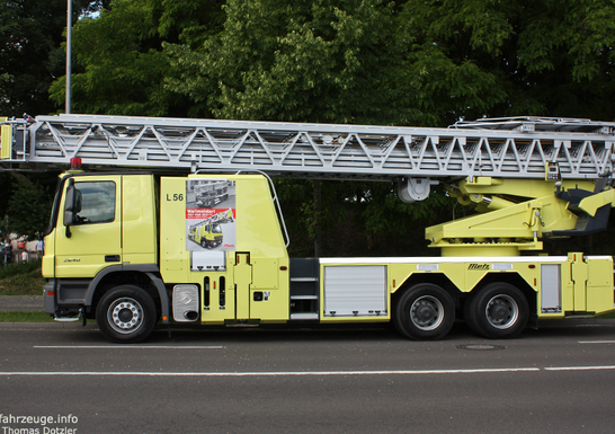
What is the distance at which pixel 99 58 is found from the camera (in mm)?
16956

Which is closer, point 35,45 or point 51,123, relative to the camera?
point 51,123

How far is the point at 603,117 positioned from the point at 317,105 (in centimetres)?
953

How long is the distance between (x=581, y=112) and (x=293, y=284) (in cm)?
1191

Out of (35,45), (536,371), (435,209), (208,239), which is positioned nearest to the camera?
(536,371)

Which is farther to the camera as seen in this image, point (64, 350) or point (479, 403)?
point (64, 350)

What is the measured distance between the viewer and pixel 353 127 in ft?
33.0

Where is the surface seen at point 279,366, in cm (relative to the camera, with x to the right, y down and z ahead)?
(-38, 205, 747)

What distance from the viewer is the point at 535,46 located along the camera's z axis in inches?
588

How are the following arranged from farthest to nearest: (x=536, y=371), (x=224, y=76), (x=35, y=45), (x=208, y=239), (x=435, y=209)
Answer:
(x=35, y=45), (x=435, y=209), (x=224, y=76), (x=208, y=239), (x=536, y=371)

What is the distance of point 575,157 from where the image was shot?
10792mm

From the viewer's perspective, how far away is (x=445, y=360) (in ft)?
26.3

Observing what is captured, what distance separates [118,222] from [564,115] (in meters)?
13.6

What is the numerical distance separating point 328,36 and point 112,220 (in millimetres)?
6767

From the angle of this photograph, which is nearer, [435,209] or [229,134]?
[229,134]

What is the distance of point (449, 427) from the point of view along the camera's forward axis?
16.4 ft

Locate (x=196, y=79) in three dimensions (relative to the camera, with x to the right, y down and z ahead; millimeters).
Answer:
(-2811, -3479, 13881)

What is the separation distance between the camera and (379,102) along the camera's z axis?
13089 mm

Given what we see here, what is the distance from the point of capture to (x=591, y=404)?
229 inches

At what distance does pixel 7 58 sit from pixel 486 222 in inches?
866

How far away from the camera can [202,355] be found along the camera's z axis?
823cm

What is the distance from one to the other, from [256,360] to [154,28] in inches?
558

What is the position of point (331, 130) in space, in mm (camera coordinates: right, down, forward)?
(439, -1577, 10005)
